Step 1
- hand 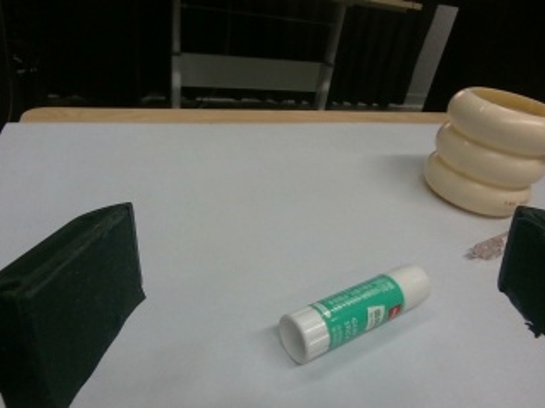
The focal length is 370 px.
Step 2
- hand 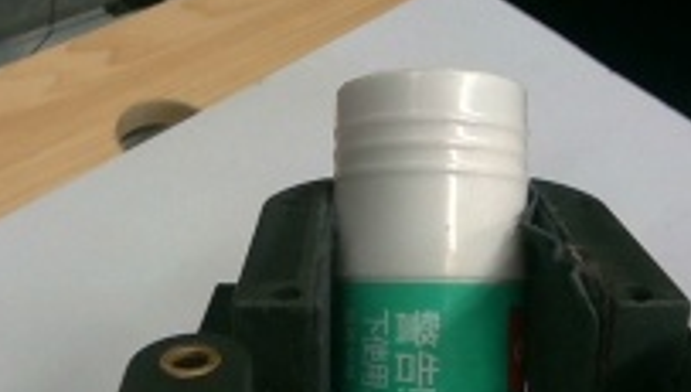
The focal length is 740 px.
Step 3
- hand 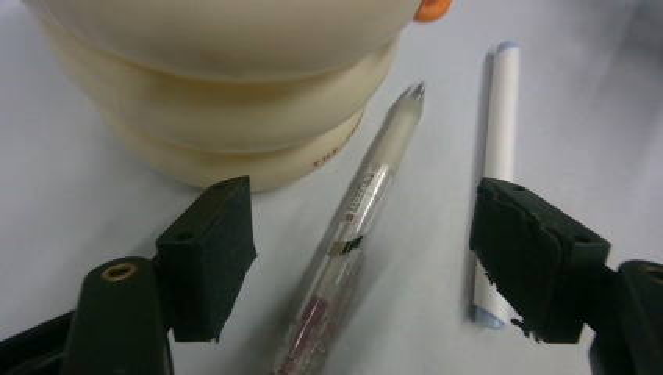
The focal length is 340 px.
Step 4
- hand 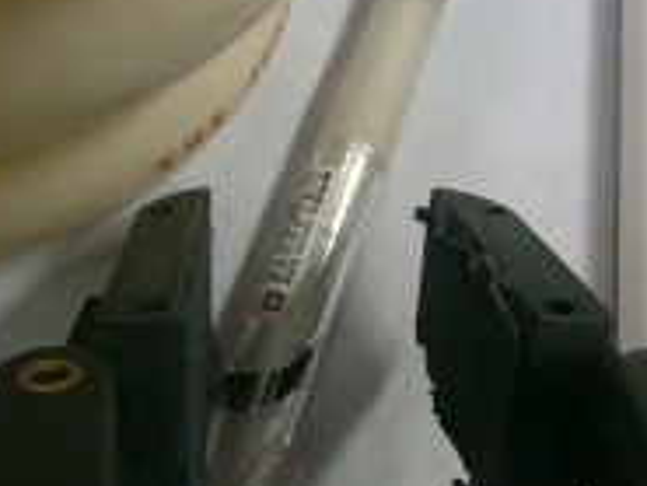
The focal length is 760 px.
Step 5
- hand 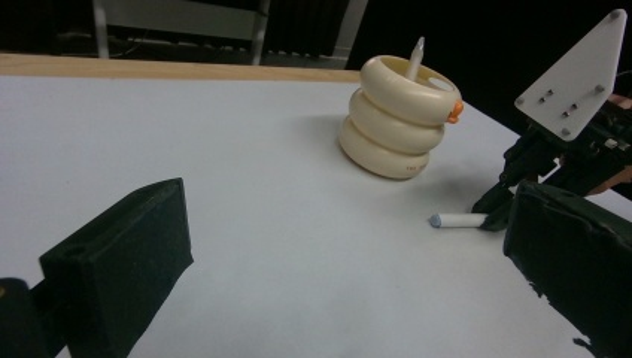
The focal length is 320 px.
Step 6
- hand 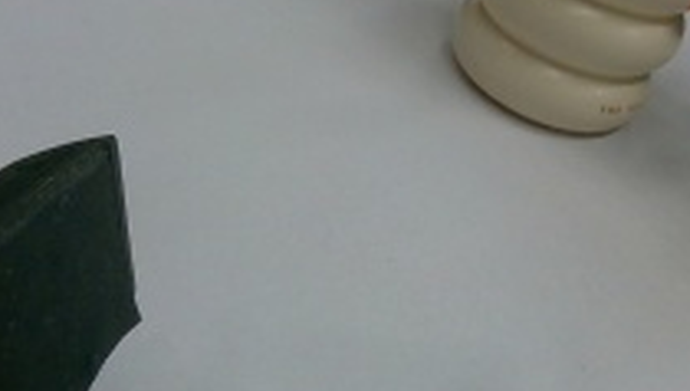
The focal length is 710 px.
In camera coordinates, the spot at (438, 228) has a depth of 25.6 cm.
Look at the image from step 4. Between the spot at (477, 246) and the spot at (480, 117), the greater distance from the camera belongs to the spot at (480, 117).
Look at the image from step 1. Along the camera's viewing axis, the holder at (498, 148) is 31.0 cm out.
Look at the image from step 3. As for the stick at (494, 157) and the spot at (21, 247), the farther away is the stick at (494, 157).
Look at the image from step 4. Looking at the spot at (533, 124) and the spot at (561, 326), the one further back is the spot at (533, 124).
